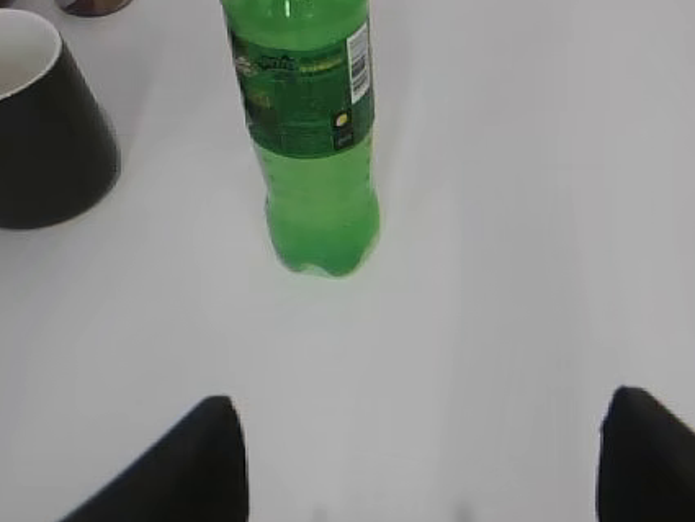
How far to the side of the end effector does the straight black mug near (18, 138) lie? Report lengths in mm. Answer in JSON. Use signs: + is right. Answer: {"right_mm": -188}
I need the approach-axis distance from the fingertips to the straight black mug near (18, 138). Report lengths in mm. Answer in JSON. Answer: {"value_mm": 284}
